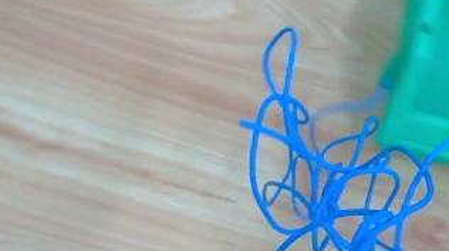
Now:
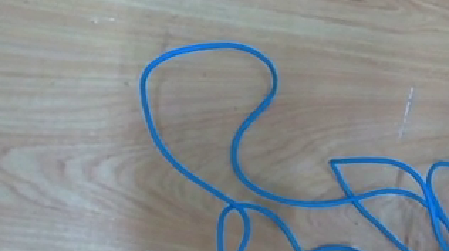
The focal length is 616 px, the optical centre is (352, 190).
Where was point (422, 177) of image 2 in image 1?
out of view
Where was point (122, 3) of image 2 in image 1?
[204, 220]
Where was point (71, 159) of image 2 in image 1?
out of view
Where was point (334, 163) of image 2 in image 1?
out of view
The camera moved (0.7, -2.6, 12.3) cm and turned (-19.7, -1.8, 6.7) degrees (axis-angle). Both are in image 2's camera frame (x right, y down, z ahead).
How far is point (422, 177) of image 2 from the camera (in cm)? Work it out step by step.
Match in image 1: out of view, so can't triangulate
Estimated depth ≈ 26.9 cm
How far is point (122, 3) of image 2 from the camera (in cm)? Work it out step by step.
Match in image 1: (204, 220)
Lens distortion: small
Without the rotation = (204, 220) rotated by (19.7, 1.8, -6.7) degrees = (211, 21)
Parallax in x = 211 - 122 = 89 px
Pixels from centre = 211 - 352 = -141 px
Depth = (focal length · move right - pixels from centre · move ahead) / parallax = (616 · 0.7 - (-141) · 12.3) / 89 = (431.2 - (-1734.3)) / 89 = 2165.5 / 89 = 24.3 cm
